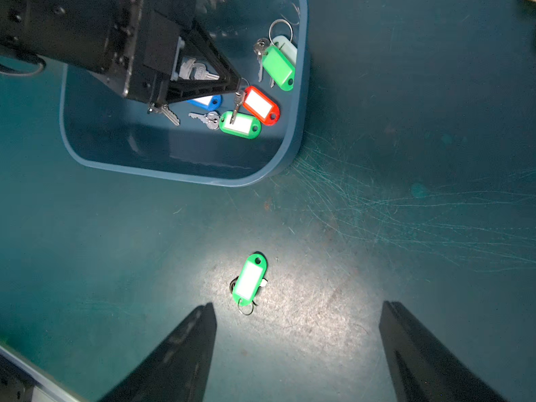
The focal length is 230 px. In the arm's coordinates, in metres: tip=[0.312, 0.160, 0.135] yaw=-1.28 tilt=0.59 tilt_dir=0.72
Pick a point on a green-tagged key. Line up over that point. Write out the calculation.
Green-tagged key: pixel (246, 127)
Where the gripper would land: (334, 261)
Error right in the picture ≈ -0.088 m
Error up in the picture ≈ 0.125 m
Picture right, in the arm's axes = (cos(yaw), sin(yaw)) = (cos(-1.28), sin(-1.28)) = (0.287, -0.958)
Picture up, in the arm's axes = (-sin(yaw), cos(yaw)) = (0.958, 0.287)
Move = error right · picture right + error up · picture up = -0.088 · (0.287, -0.958) + 0.125 · (0.958, 0.287) = (0.094, 0.120) m
New position = tip + move = (0.312, 0.160) + (0.094, 0.120) = (0.406, 0.280) m
Distance to move = √(0.094² + 0.120²) = 0.152 m
Lined up already (within 0.02 m)? 0.152 ≥ 0.02, so no
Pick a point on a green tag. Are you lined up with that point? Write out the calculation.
Green tag: pixel (251, 277)
Where the gripper would land: (334, 261)
Error right in the picture ≈ -0.083 m
Error up in the picture ≈ -0.018 m
Picture right, in the arm's axes = (cos(yaw), sin(yaw)) = (cos(-1.28), sin(-1.28)) = (0.287, -0.958)
Picture up, in the arm's axes = (-sin(yaw), cos(yaw)) = (0.958, 0.287)
Move = error right · picture right + error up · picture up = -0.083 · (0.287, -0.958) + (-0.018) · (0.958, 0.287) = (-0.041, 0.074) m
New position = tip + move = (0.312, 0.160) + (-0.041, 0.074) = (0.271, 0.234) m
Distance to move = √((-0.041)² + 0.074²) = 0.085 m
Lined up (within 0.02 m)? 0.085 ≥ 0.02, so no
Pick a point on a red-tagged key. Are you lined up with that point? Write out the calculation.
Red-tagged key: pixel (258, 103)
Where the gripper would land: (334, 261)
Error right in the picture ≈ -0.076 m
Error up in the picture ≈ 0.148 m
Picture right, in the arm's axes = (cos(yaw), sin(yaw)) = (cos(-1.28), sin(-1.28)) = (0.287, -0.958)
Picture up, in the arm's axes = (-sin(yaw), cos(yaw)) = (0.958, 0.287)
Move = error right · picture right + error up · picture up = -0.076 · (0.287, -0.958) + 0.148 · (0.958, 0.287) = (0.120, 0.115) m
New position = tip + move = (0.312, 0.160) + (0.120, 0.115) = (0.432, 0.275) m
Distance to move = √(0.120² + 0.115²) = 0.166 m
Lined up (within 0.02 m)? 0.166 ≥ 0.02, so no
